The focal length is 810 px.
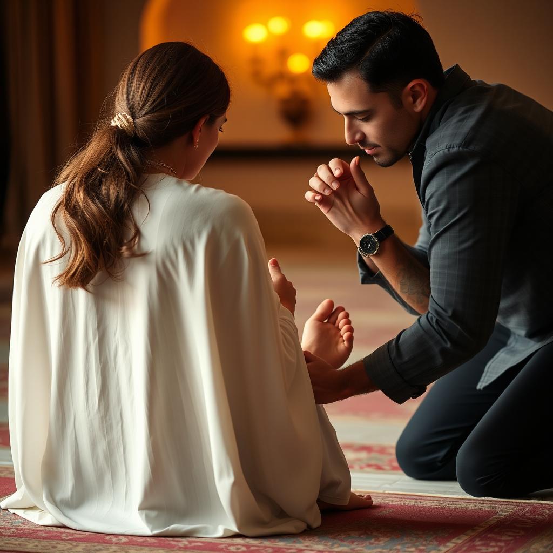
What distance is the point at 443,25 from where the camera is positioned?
9.02m

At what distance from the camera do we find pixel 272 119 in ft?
36.2

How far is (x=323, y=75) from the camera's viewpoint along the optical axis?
2146 millimetres

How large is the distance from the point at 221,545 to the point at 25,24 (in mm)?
8791

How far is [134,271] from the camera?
5.59 ft

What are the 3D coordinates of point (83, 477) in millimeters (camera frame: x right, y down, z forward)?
(-431, 450, 1816)

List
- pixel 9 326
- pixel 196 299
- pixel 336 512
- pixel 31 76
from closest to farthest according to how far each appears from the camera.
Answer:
pixel 196 299, pixel 336 512, pixel 9 326, pixel 31 76

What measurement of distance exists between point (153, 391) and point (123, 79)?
27.6 inches

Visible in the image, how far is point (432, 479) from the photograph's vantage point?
257 cm

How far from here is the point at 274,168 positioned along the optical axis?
1104cm

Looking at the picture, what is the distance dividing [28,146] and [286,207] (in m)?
3.47

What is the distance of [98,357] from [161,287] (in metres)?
0.22

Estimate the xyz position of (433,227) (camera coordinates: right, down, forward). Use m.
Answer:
(0.38, -0.12, 1.96)

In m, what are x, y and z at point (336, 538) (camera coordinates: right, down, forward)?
(0.13, 0.57, 1.76)

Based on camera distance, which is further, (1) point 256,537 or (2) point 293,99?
(2) point 293,99

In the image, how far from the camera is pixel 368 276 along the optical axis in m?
2.58

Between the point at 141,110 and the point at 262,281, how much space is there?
0.46m

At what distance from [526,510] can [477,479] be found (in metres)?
0.21

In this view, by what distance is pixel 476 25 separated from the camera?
912cm

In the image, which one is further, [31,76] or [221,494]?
[31,76]

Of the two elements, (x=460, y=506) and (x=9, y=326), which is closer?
(x=460, y=506)

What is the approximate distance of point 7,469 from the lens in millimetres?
2529

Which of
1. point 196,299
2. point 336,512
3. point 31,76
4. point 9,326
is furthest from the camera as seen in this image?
point 31,76
